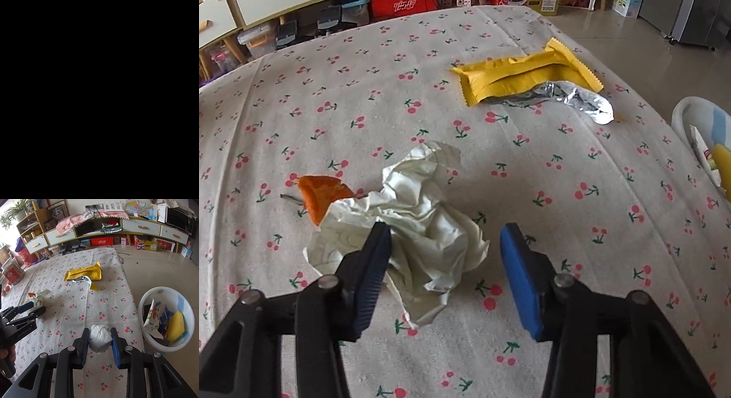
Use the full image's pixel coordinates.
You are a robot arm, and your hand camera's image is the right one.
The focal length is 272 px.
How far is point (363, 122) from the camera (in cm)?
20.5
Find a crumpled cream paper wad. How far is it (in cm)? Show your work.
Pixel: (421, 229)
Edges: (367, 194), (464, 273)
Size in pixels = sqrt((464 - 367)^2 + (273 - 194)^2) = 125 px
True size: about 5.3 cm
Distance = focal length * true size / size in pixels = 272 * 5.3 / 125 = 11.5 cm
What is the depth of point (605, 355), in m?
0.098
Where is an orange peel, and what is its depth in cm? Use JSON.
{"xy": [322, 194], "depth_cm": 14.2}
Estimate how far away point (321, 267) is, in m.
0.103
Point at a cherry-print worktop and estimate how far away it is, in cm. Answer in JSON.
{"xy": [544, 159], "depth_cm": 17.7}
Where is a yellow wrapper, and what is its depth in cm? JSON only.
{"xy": [522, 75], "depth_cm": 20.7}
